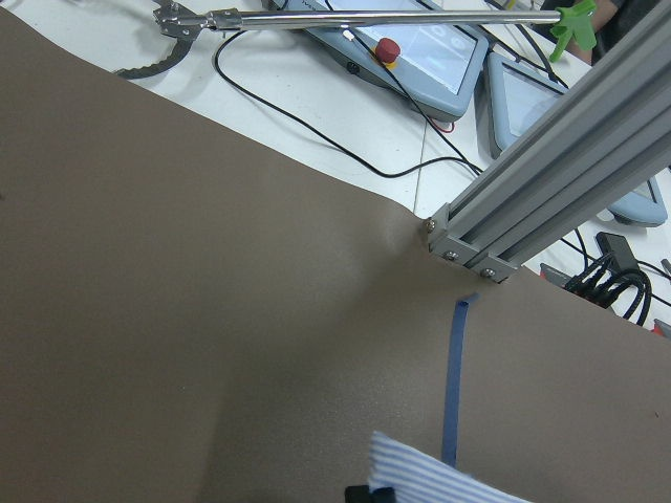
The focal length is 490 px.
1. At what distance from the camera does the spot at pixel column 190, row 215 appear (mm)? Answer in a sentence.
That's 287 mm.
2. Estimate the camera's range to the spot at pixel column 3, row 344. Report lengths in mm. Tell me briefly.
215 mm.
3. Please report the distance between the lens and the spot at pixel column 388, row 69. Report lengths in mm. Tell me briefly.
About 592 mm.
4. What's the camera depth reading for the spot at pixel column 655, row 123 (mm)? Tell me briefly.
About 238 mm.
5. Next: the spot at pixel column 459, row 272 or the spot at pixel column 221, row 233, which is closer to the camera? Answer in a sentence.
Pretty sure it's the spot at pixel column 221, row 233.
6. Tell me the distance from the viewpoint to the spot at pixel column 47, row 302. Report lengths in mm. Tell me briefly.
Roughly 231 mm.
